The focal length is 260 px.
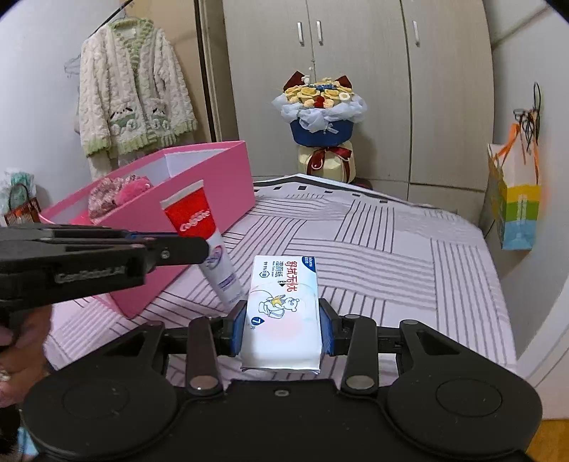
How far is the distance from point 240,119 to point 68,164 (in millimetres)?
1104

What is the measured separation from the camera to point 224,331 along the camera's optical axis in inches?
4.06

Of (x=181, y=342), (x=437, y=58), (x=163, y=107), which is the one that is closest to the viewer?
(x=181, y=342)

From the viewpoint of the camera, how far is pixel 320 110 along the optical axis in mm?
665

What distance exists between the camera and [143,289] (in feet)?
0.838

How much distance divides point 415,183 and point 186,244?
1003mm

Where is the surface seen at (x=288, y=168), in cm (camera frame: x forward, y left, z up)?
(108.0, -3.1, 32.9)

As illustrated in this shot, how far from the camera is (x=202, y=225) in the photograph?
0.176 m

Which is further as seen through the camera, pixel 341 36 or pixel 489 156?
pixel 341 36

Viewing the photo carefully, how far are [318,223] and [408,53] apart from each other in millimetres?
822

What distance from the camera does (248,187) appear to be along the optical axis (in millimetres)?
418

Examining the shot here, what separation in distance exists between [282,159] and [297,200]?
68.0cm

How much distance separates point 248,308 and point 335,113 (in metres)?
0.687

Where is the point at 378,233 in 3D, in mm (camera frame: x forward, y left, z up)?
(344, -132, 18)

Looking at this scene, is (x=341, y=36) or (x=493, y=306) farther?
(x=341, y=36)

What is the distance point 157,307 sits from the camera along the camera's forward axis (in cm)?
26.1

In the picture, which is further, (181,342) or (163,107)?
(163,107)

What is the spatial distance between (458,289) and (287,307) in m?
0.218

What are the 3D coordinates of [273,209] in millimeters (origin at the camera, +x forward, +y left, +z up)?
(441, 13, 62)

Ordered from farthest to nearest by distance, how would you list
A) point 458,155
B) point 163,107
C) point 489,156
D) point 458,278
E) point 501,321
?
point 163,107, point 458,155, point 489,156, point 458,278, point 501,321

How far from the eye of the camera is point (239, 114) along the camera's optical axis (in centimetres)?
101.6

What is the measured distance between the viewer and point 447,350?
66mm

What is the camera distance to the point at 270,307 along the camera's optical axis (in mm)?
137
